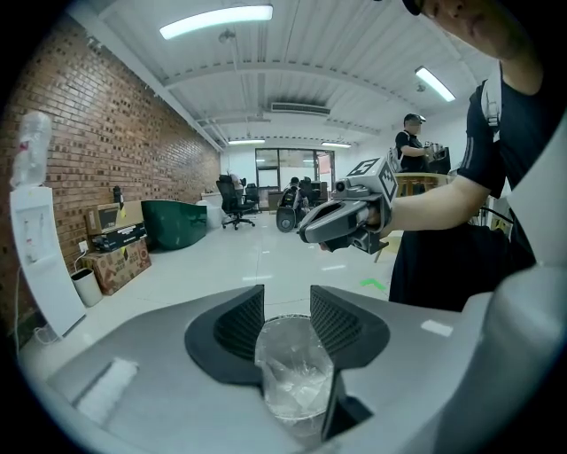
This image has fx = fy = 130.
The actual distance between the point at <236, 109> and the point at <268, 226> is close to 2.87 m.
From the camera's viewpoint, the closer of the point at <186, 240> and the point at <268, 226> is the point at <186, 240>.
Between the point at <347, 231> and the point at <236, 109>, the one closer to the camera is the point at <347, 231>.
